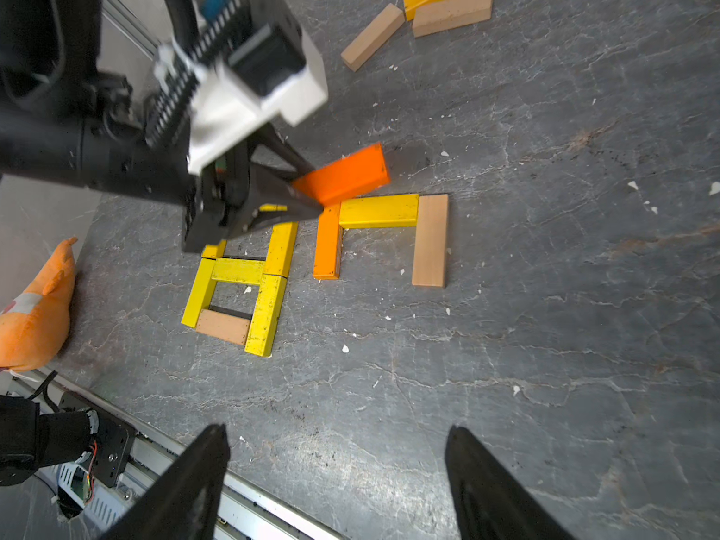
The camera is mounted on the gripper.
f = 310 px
Operator: Check the distance from my fingertips to the orange block at (354, 176). Answer in inches. No need to be exact.
Robot: 7
Operator: Would moving the gripper 6 inches in its pointing direction leave it still before the yellow block at (376, 210)? Return a boolean.
Robot: True
Operator: Is the yellow block at (376, 210) located on the left relative to the gripper in this image? Return a boolean.
Robot: False
